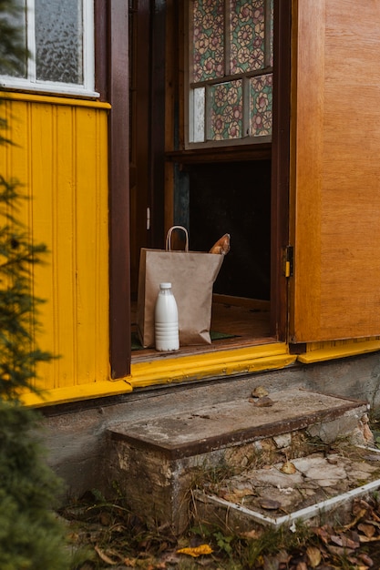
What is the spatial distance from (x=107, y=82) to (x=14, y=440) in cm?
202

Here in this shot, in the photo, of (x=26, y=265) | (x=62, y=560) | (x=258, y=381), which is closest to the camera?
(x=62, y=560)

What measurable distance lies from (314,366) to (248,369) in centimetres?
57

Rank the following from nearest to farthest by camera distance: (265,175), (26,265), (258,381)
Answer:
(26,265) < (258,381) < (265,175)

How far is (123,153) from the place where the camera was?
3.67 metres

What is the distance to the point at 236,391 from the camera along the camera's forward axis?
4285 mm

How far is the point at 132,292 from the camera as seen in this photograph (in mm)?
6273

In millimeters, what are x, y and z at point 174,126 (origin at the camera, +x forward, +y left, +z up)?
(6379, 119, 1226)

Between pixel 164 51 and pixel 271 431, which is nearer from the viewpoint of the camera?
pixel 271 431

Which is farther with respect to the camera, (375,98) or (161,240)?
(161,240)

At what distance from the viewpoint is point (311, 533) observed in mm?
3191

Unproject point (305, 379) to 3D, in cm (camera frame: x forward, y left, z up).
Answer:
(467, -65, -53)

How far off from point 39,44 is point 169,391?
170cm

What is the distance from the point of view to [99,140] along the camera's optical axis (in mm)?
3588

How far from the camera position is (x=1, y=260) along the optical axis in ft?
10.7

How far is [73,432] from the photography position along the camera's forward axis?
362 cm

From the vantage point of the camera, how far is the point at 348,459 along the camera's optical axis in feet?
12.8

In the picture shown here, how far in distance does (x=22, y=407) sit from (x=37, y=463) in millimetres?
144

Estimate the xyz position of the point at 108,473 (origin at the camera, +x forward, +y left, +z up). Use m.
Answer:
(3.70, 0.36, -0.84)

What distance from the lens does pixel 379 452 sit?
3.99 metres

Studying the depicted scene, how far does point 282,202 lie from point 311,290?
0.50 meters

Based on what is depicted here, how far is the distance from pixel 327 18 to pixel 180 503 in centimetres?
265
